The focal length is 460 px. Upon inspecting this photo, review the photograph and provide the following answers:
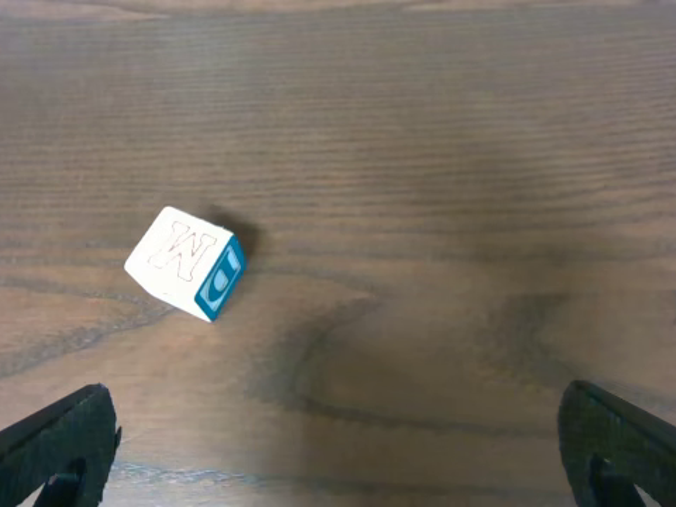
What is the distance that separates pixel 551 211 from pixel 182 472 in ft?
0.600

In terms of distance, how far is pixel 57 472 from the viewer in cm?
7.7

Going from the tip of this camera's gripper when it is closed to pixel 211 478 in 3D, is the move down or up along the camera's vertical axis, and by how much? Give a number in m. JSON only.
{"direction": "down", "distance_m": 0.044}

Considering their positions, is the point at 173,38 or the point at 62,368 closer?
the point at 62,368

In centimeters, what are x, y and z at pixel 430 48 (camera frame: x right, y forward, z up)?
(5.0, 24.9, 11.2)

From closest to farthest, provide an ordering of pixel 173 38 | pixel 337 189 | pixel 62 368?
1. pixel 62 368
2. pixel 337 189
3. pixel 173 38

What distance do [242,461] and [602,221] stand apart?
178mm

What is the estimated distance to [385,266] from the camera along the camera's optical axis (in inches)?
7.59

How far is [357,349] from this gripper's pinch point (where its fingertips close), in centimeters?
8.3

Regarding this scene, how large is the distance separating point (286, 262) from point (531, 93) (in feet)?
0.504

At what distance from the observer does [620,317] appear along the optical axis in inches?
7.19

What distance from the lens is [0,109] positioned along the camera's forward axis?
0.762 ft

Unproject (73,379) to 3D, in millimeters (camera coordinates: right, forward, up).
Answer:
(-102, 173, -49)

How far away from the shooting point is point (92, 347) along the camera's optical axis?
0.585 feet

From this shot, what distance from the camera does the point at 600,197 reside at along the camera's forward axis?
0.207 meters

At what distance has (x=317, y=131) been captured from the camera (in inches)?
8.83

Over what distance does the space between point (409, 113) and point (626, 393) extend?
0.153 m

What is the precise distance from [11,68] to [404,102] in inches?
8.46

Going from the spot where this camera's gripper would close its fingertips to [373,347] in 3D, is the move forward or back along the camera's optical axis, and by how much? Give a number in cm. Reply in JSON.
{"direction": "forward", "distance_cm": 8.3}

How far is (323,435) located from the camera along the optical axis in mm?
164

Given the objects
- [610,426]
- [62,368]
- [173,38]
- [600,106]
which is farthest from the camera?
[173,38]

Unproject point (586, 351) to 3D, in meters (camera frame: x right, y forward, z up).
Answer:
(0.096, 0.177, -0.038)

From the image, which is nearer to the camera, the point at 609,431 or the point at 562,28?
the point at 609,431

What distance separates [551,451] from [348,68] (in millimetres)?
200

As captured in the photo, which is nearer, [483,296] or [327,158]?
[483,296]

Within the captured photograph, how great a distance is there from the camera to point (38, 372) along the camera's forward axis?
174 millimetres

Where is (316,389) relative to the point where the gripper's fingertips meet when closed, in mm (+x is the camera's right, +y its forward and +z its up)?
(-6, 76, -16)
